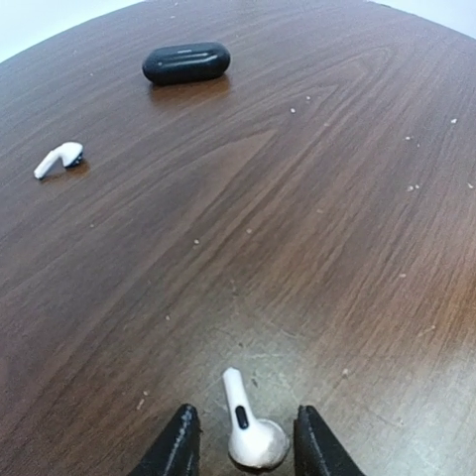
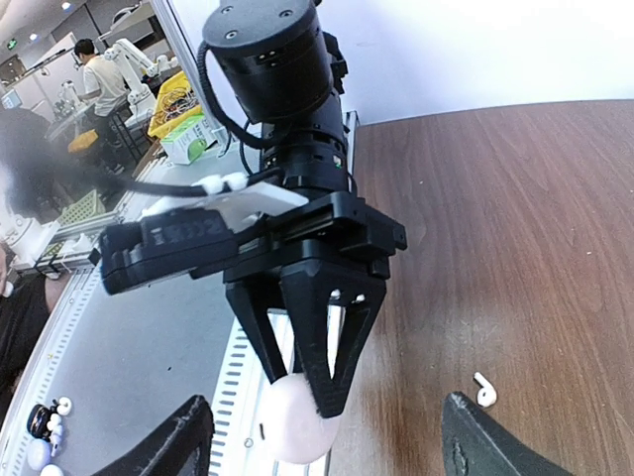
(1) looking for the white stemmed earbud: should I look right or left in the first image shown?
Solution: Left
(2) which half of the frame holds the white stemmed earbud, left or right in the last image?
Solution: Right
